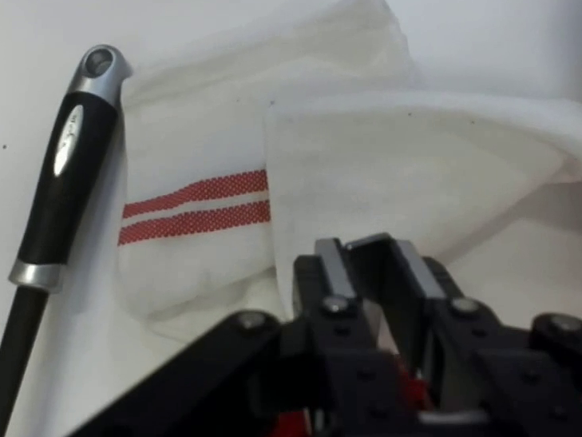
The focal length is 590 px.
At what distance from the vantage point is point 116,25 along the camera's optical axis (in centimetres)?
31.1

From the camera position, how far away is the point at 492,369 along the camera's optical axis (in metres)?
0.104

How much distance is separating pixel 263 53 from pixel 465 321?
0.594ft

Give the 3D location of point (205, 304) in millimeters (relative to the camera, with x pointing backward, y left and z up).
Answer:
(-258, 38, -38)

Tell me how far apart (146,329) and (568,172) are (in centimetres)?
20.1

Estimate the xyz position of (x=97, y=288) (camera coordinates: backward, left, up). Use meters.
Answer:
(-0.289, 0.097, -0.035)

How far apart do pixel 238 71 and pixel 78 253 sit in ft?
0.401

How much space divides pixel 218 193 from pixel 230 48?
73mm

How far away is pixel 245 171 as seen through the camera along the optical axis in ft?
0.832

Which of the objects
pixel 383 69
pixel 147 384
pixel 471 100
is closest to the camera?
pixel 147 384

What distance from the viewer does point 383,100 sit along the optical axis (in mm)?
232

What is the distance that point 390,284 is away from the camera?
0.162 meters

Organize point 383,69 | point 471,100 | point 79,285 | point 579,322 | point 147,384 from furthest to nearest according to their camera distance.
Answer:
1. point 79,285
2. point 383,69
3. point 471,100
4. point 579,322
5. point 147,384

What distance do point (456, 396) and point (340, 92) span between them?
0.514 feet

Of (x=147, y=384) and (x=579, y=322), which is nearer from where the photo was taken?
(x=147, y=384)

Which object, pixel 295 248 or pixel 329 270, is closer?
pixel 329 270

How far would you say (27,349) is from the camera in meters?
0.267

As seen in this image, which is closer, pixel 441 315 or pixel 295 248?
pixel 441 315

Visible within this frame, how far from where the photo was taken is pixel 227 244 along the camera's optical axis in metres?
0.246

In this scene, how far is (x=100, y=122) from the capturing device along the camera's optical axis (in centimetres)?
28.0

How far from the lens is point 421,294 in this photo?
140 mm

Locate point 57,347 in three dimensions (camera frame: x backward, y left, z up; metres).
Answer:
(-0.287, 0.117, -0.065)

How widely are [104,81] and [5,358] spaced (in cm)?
14.0
